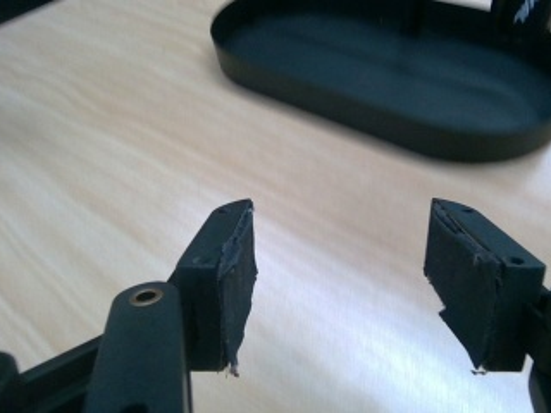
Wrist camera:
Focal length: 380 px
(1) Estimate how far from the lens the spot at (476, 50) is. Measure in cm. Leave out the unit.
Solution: 30.4
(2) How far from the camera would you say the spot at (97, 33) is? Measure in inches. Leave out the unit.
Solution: 16.1
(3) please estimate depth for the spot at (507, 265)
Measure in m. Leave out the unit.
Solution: 0.065
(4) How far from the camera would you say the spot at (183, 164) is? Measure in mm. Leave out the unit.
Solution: 266
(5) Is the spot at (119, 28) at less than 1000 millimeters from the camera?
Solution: Yes
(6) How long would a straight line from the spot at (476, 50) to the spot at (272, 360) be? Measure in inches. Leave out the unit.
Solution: 11.7
